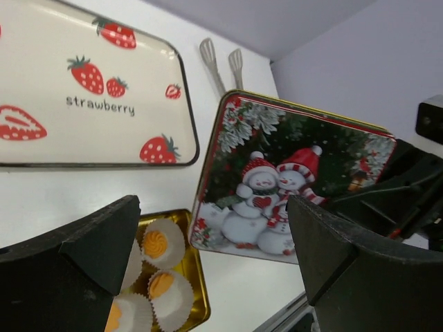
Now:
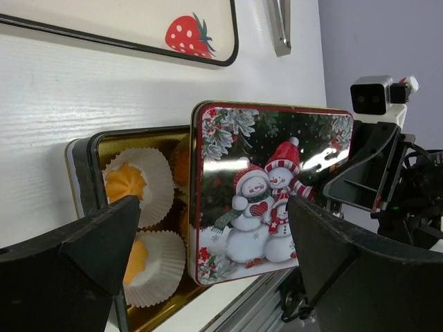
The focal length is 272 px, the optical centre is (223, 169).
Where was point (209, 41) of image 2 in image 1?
[175, 150]
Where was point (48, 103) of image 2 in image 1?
[54, 208]
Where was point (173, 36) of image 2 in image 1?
[145, 152]
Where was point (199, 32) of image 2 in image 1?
[166, 146]
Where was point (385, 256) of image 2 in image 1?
on the gripper
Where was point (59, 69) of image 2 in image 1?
[63, 186]
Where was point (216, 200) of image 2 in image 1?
moved
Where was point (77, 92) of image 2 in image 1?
[74, 199]
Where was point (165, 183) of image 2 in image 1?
[135, 257]
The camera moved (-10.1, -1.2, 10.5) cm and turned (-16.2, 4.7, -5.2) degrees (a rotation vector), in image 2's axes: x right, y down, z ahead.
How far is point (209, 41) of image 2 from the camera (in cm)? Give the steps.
Same point in image 1: (175, 150)
Lens distortion: small
Without the rotation = (175, 150) rotated by (16.2, -4.7, 5.2) degrees = (153, 62)
Disparity in x = 153 − 209 = -56 px
Pixels from centre = 153 − 223 = -70 px
Depth = (focal length × move right − pixels from centre × move ahead) / disparity = (272 × (-10.1) − (-70) × 10.5) / (-56) = (-2747.2 − (-735)) / (-56) = -2012.2 / (-56) = 35.9 cm
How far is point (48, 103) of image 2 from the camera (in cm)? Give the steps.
Same point in image 1: (54, 208)
Lens distortion: small
Without the rotation = (54, 208) rotated by (16.2, -4.7, 5.2) degrees = (20, 113)
Disparity in x = 20 − 48 = -28 px
Pixels from centre = 20 − 223 = -203 px
Depth = (focal length × move right − pixels from centre × move ahead) / disparity = (272 × (-10.1) − (-203) × 10.5) / (-28) = (-2747.2 − (-2131.5)) / (-28) = -615.7 / (-28) = 22.0 cm
